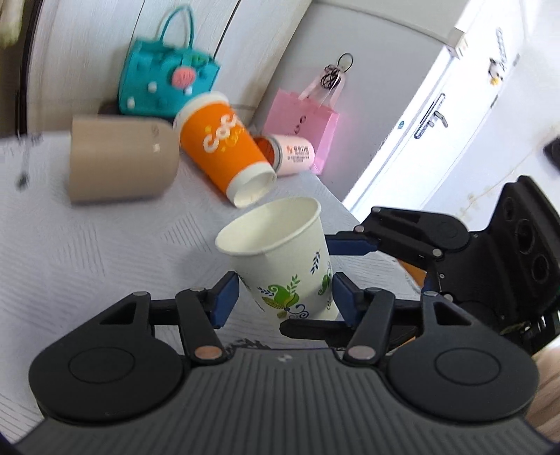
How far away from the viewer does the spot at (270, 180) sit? About 11.9 in
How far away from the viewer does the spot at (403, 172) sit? About 41.1 in
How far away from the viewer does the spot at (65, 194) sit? About 7.2 in
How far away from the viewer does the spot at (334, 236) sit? About 7.4 in
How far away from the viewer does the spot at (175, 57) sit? About 23.5 in
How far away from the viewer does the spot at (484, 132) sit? About 48.6 in
